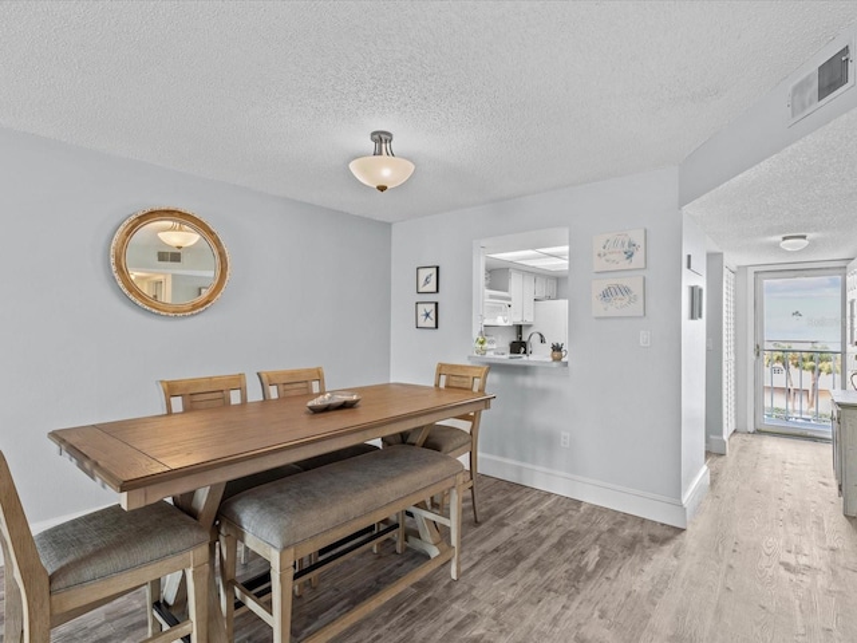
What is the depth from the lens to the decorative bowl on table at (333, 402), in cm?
230.9
